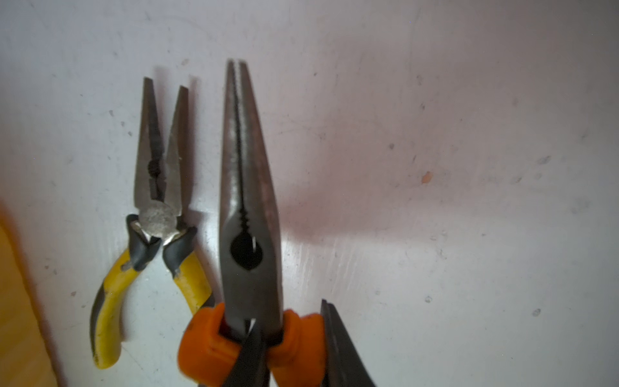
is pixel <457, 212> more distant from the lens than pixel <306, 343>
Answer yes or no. Yes
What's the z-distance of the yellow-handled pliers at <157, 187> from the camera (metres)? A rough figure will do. Approx. 0.11 m
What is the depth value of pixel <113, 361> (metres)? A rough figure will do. Approx. 0.13 m
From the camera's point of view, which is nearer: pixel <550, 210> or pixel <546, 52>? Pixel <546, 52>
